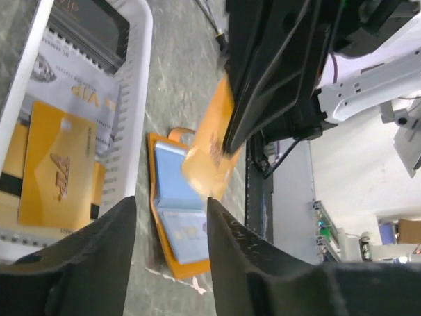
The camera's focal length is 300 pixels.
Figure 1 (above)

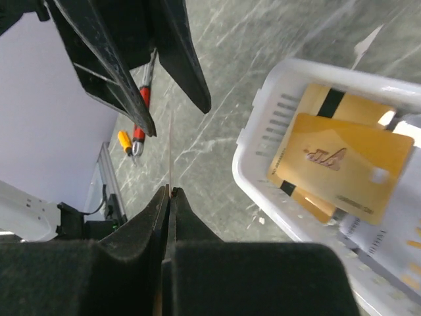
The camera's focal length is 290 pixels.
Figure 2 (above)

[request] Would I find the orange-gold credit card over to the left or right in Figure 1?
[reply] left
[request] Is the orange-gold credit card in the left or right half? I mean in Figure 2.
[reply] right
